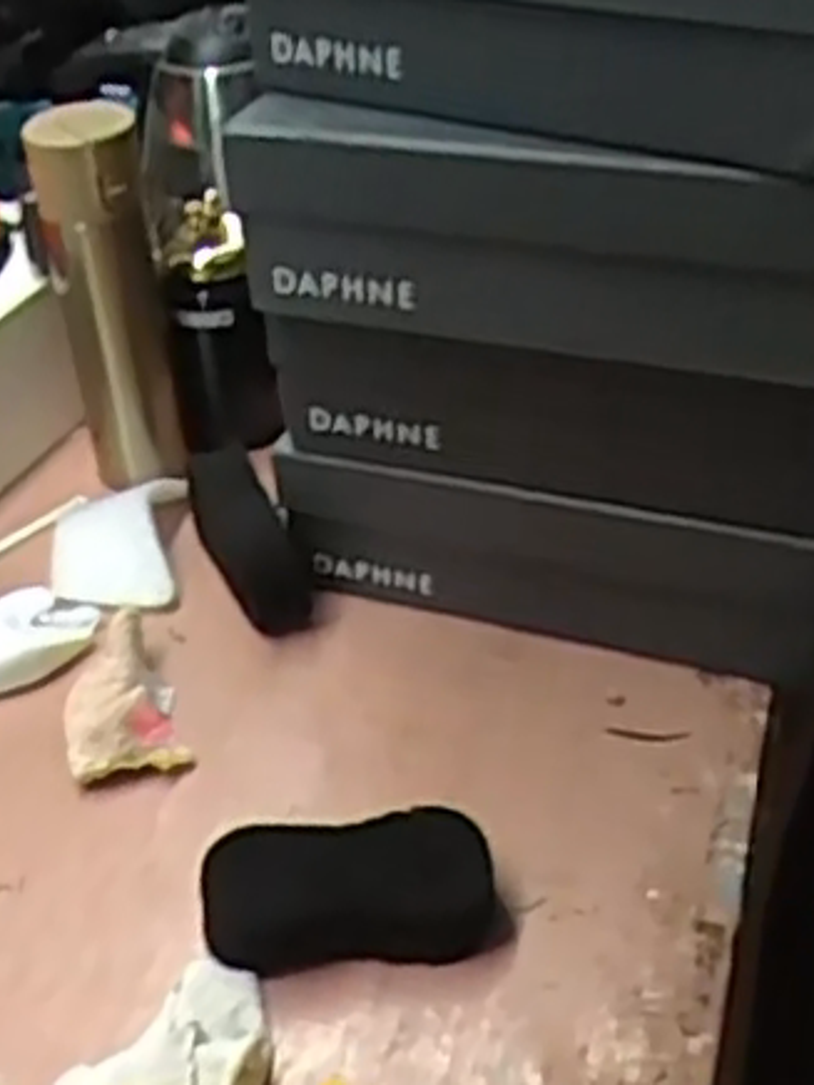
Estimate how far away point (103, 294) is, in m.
0.857
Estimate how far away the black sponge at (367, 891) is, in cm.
65.0
